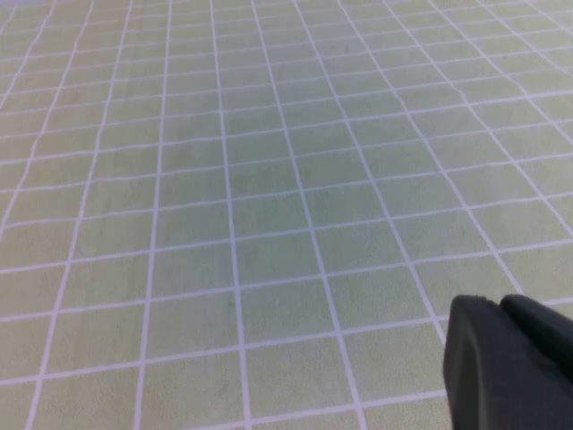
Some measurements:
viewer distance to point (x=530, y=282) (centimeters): 28.8
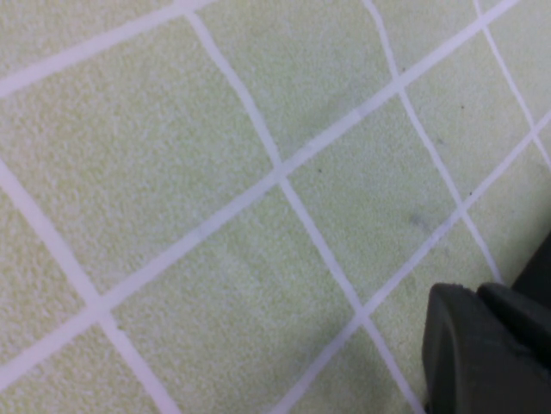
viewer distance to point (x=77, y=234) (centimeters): 9.3
